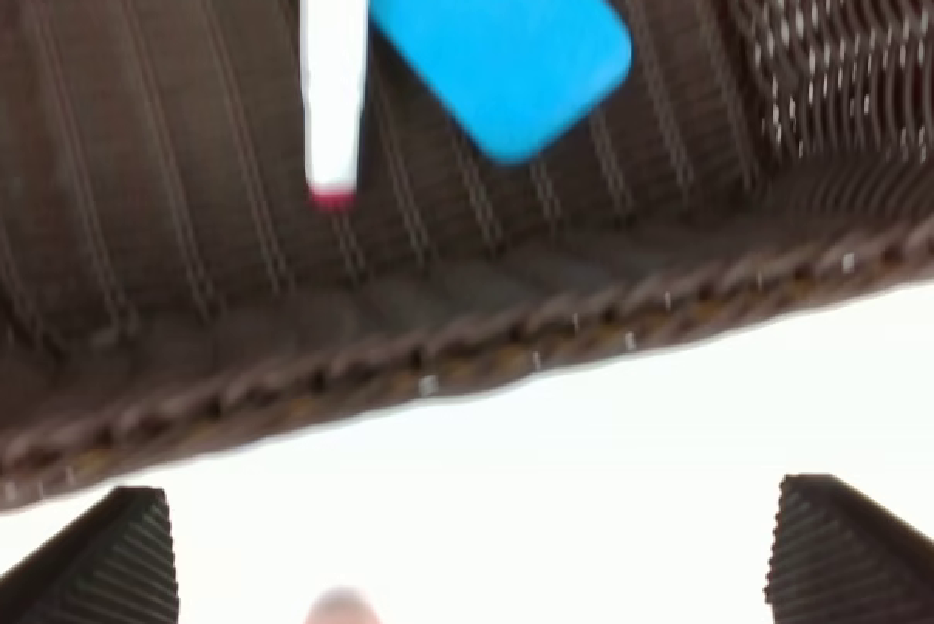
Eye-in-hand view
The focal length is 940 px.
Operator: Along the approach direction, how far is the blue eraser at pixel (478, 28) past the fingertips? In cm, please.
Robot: 15.3 centimetres
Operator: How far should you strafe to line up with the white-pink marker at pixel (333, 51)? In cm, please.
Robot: Left 3.2 centimetres
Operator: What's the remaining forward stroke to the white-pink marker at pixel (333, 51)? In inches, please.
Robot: 5.6 inches
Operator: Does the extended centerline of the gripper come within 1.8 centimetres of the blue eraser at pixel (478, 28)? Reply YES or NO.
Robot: NO
